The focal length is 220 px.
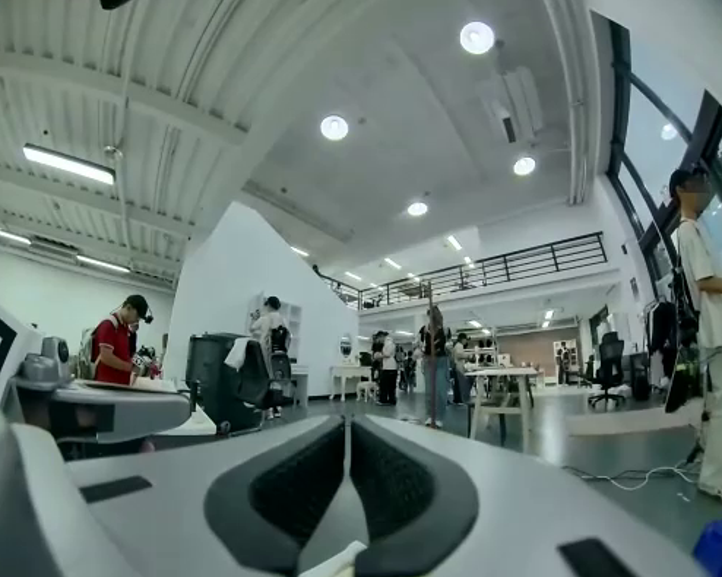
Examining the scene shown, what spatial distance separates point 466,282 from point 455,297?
500 mm

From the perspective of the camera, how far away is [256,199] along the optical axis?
6228 millimetres

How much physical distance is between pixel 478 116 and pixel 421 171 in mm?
1970

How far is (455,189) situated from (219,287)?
631.2 centimetres

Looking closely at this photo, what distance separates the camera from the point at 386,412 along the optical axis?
3.277m

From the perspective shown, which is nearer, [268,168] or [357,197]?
[268,168]

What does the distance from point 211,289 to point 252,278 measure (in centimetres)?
78.4

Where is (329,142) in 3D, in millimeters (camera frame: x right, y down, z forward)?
(-689, -3427, 4678)

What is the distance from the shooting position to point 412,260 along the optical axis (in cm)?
899.2

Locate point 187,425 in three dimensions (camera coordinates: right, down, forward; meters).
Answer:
(-0.772, 0.605, 0.713)

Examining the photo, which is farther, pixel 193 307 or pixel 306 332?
pixel 306 332

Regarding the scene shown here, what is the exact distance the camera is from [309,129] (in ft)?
14.142

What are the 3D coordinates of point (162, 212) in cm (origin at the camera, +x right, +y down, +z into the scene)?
(-261.4, -107.6, 226.7)

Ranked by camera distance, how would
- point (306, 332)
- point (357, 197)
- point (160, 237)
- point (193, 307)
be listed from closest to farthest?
point (193, 307), point (160, 237), point (306, 332), point (357, 197)

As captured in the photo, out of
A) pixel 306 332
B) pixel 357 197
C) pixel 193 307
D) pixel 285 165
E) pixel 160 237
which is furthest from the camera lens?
pixel 357 197

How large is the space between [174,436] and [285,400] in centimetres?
127.8

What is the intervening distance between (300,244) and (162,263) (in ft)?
18.793

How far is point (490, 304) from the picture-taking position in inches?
208.18

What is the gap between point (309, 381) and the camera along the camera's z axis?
12.868 feet

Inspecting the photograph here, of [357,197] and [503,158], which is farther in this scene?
[357,197]

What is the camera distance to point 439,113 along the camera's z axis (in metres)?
3.897

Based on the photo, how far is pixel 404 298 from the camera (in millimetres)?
7240

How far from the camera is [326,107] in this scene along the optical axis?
3856mm
